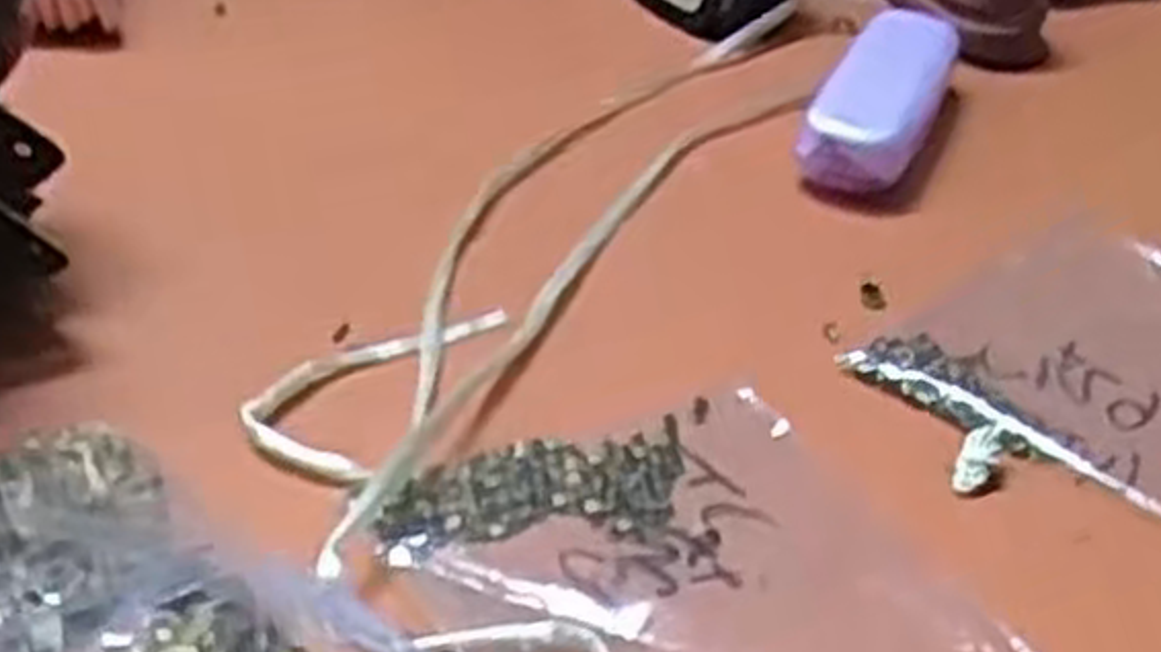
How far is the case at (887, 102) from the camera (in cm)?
68.2
